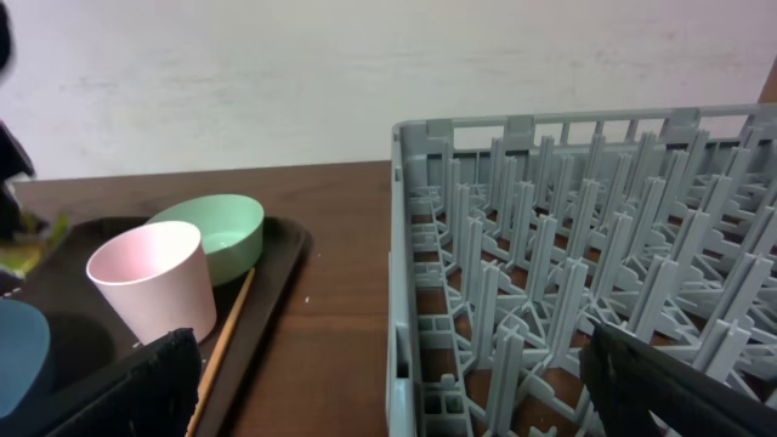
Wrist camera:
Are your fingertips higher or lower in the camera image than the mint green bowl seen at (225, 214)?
Lower
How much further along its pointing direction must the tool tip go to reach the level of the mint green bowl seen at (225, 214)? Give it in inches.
12.7 inches
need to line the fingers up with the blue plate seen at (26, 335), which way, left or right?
Left
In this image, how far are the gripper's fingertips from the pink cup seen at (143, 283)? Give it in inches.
8.7 inches
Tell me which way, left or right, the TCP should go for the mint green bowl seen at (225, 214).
Left
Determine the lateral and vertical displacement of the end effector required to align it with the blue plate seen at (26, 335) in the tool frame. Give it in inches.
Left 10.6 inches, then down 5.2 inches
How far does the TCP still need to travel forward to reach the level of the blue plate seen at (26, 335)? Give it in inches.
6.1 inches
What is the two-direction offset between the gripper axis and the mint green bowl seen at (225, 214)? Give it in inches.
Left 7.0 inches, then down 4.2 inches
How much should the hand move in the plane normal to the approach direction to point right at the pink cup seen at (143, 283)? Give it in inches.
Left 6.2 inches, then down 2.9 inches
